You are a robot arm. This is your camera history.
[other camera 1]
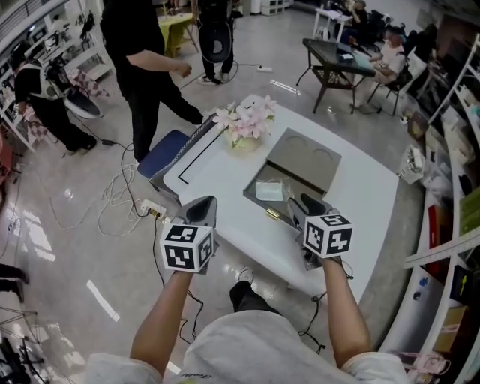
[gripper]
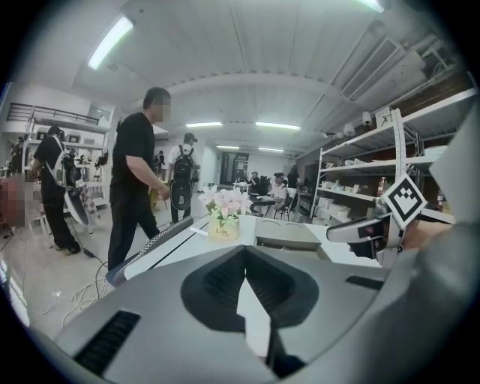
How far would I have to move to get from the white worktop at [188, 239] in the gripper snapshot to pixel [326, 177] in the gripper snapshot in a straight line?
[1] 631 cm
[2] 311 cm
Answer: [2]
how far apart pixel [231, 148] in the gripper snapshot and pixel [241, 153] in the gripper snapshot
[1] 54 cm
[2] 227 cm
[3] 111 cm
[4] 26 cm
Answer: [1]
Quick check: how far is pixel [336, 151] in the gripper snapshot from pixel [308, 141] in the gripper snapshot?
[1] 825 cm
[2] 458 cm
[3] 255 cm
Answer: [3]
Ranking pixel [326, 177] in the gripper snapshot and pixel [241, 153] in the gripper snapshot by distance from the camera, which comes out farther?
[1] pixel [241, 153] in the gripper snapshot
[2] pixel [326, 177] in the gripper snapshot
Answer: [1]
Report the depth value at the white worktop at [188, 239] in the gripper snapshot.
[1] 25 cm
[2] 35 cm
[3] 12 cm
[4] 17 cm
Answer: [2]
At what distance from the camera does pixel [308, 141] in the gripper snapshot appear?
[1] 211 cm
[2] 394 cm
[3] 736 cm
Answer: [2]
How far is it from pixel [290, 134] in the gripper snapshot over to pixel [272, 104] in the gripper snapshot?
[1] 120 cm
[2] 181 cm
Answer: [2]
